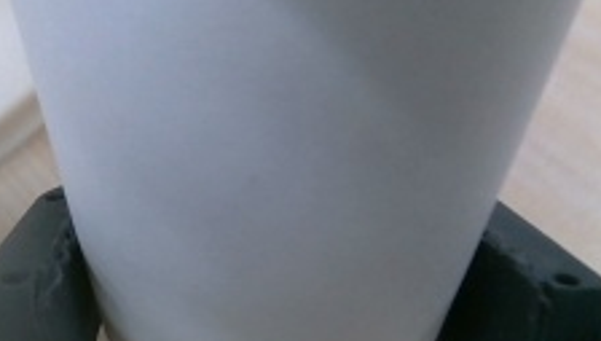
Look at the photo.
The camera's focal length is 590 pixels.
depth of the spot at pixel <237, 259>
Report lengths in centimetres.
About 5.6 cm from the camera.
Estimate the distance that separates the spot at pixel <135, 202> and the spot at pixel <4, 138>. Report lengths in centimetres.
Roughly 8.3 cm in a straight line.
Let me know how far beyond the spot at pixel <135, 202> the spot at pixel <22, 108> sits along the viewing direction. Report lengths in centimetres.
The spot at pixel <22, 108> sits 6.8 cm further back.
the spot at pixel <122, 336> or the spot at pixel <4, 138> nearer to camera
the spot at pixel <122, 336>
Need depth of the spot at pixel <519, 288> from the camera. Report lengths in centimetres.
Close to 7.4 cm.
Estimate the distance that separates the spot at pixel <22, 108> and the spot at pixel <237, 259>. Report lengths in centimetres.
Roughly 8.9 cm.
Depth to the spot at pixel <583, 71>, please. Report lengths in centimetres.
About 15.7 cm.
